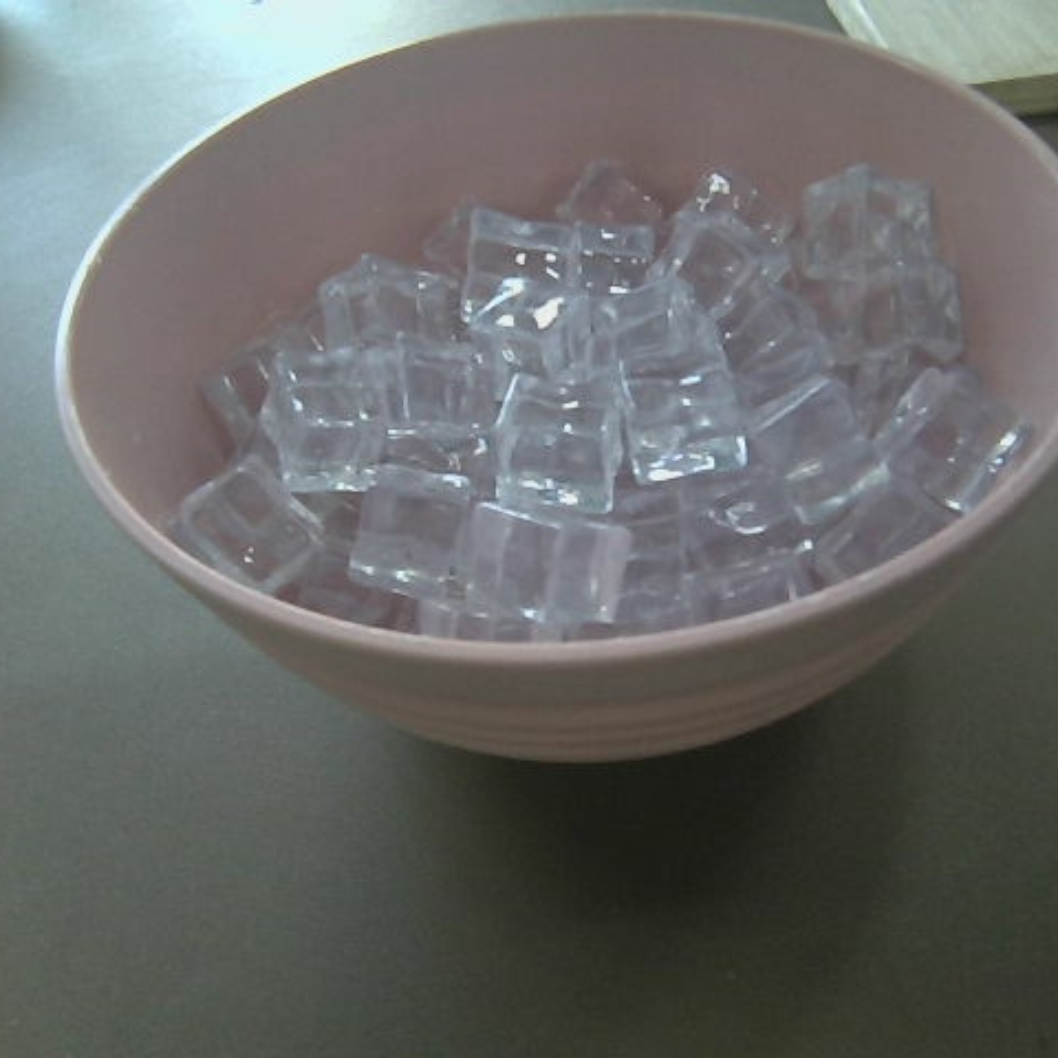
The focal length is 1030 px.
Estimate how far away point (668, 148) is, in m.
0.29
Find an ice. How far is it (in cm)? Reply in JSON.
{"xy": [236, 523], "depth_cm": 21.0}
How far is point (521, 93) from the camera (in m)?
0.29
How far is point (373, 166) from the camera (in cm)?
28.4
